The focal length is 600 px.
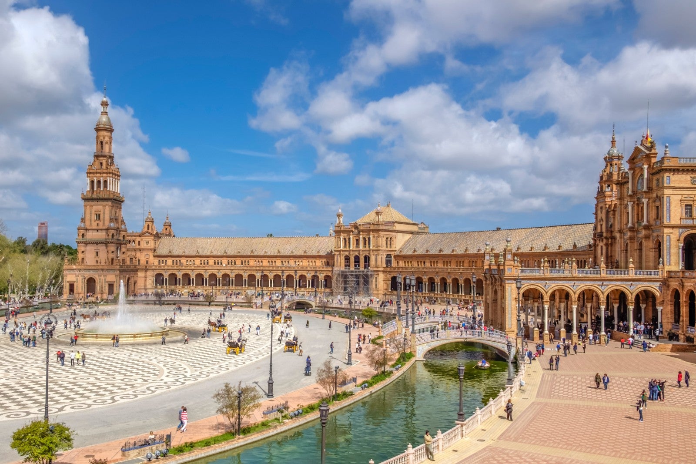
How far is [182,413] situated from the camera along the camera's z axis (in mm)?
28984

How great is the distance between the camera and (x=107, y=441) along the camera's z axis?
27.1 meters

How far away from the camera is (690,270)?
49.6 meters

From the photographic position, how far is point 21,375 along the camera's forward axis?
1645 inches

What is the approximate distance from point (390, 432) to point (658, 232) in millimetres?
35154

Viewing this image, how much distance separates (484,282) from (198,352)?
30.0 meters

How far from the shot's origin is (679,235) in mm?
52594

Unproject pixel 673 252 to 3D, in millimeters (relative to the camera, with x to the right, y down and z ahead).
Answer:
(28576, 1816, 52562)

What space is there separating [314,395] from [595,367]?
19519 mm

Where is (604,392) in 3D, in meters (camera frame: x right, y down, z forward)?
(14.62, 9.15, 34.03)

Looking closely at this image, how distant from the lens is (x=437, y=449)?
24234 millimetres

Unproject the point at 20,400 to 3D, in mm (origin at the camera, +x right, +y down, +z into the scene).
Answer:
(-18907, 9723, 34500)

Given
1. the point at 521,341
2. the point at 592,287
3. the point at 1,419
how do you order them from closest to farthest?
the point at 1,419, the point at 521,341, the point at 592,287

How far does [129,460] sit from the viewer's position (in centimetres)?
2458

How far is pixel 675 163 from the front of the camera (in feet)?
172

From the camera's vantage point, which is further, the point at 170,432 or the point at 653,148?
the point at 653,148

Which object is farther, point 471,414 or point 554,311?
point 554,311

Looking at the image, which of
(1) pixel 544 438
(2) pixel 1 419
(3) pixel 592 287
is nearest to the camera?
(1) pixel 544 438

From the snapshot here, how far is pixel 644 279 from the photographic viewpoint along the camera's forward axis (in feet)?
171

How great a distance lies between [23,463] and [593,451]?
74.8 feet

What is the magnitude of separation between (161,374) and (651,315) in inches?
1679

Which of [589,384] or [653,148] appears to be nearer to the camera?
[589,384]

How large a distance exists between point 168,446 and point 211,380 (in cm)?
1462
